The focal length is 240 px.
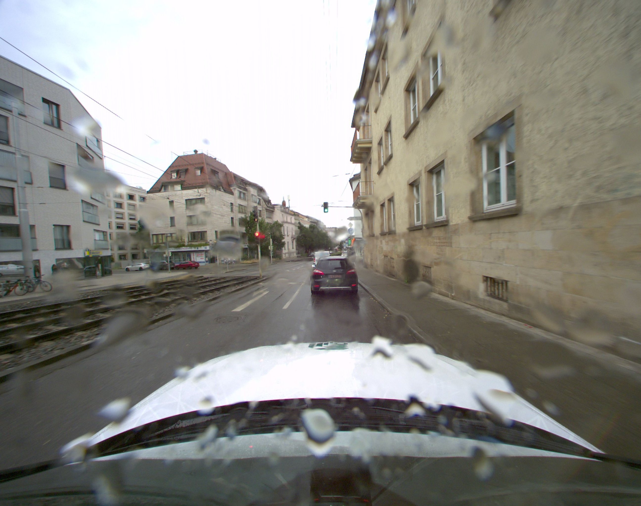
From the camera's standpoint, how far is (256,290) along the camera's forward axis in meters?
10.7

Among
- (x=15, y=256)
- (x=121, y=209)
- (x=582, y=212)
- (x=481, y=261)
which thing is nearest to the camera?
(x=582, y=212)

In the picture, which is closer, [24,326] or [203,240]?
[24,326]

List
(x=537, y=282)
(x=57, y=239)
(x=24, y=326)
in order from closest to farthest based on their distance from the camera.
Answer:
(x=537, y=282)
(x=24, y=326)
(x=57, y=239)

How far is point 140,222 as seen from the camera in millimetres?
65778

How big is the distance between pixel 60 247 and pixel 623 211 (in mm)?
34935

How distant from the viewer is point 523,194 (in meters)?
4.16

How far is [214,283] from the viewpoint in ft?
49.6

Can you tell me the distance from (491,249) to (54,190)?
3405 centimetres

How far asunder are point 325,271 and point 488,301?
4831 mm

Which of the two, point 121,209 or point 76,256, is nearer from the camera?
point 76,256

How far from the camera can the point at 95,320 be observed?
243 inches

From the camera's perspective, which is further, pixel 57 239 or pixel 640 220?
pixel 57 239

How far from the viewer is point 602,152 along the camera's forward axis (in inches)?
117

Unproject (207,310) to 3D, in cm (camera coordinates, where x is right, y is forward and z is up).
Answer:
(-346, 706, -172)

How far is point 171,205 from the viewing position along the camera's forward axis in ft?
155

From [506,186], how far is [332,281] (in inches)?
217

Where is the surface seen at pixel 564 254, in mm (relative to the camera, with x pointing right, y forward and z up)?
(3499, 3500, -41)

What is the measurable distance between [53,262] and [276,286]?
24768 mm

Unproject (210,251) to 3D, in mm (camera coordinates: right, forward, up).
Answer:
(-20431, 42633, -47)

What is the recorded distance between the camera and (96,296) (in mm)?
11671

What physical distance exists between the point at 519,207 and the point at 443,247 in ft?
9.64

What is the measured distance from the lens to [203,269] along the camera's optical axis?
46521 mm
